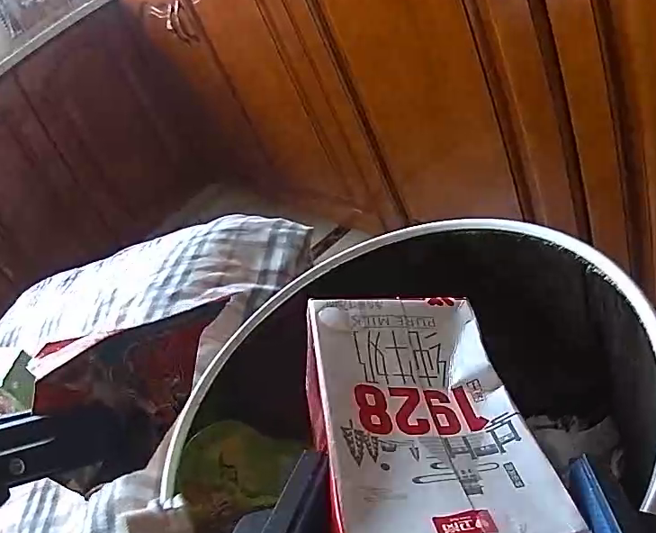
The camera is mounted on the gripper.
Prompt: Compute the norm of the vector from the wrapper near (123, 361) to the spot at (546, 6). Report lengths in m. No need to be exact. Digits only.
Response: 0.50

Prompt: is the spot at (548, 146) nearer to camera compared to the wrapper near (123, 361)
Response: No

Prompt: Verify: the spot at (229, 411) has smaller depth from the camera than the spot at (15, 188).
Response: Yes

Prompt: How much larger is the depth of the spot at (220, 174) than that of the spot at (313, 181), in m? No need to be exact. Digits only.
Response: 0.47

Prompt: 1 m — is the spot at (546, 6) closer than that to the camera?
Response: Yes

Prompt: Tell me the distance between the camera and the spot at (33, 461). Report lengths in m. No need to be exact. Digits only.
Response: 0.14

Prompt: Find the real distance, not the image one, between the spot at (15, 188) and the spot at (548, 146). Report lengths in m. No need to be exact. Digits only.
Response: 1.45

